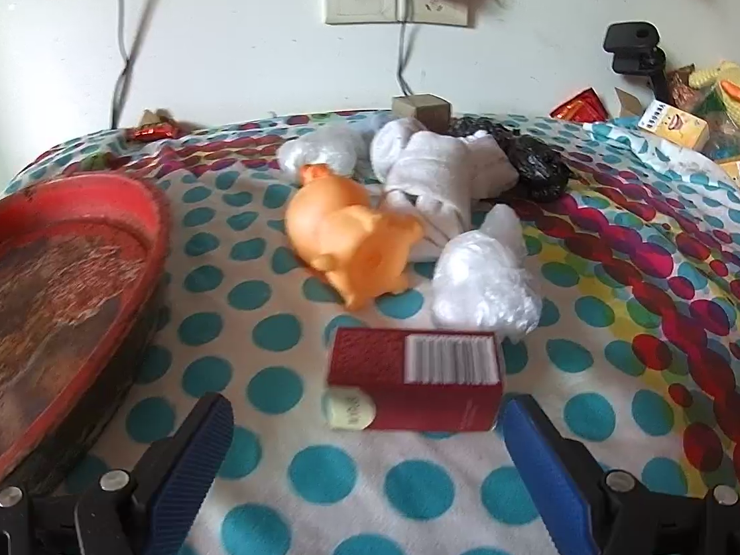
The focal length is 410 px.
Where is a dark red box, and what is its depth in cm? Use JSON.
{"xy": [386, 377], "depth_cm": 13.6}
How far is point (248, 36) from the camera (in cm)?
41.3
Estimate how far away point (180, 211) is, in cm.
28.8
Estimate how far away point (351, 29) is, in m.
0.420
